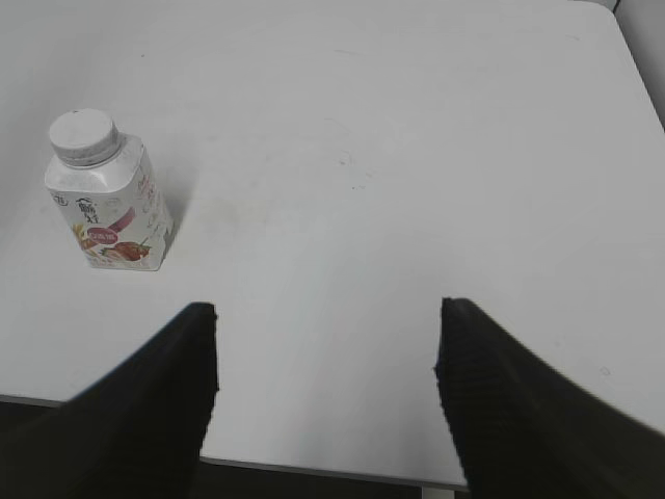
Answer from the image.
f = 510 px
A puck slides from the white ribbed cap located at (x=84, y=135) horizontally toward the right border of the image. Will it go over the image's central vertical line? Answer: yes
Nudging the white ribbed cap located at (x=84, y=135) sideways with fingers on its left side in the camera's view: away from the gripper or toward the gripper? Answer: toward the gripper
Is a rightward sweep from the image centre the one that risks meeting the bottle located at (x=100, y=177)? Answer: no
To separate the bottle located at (x=100, y=177) from the gripper, is it good advice to move the bottle located at (x=100, y=177) toward the camera image's left? Answer: yes
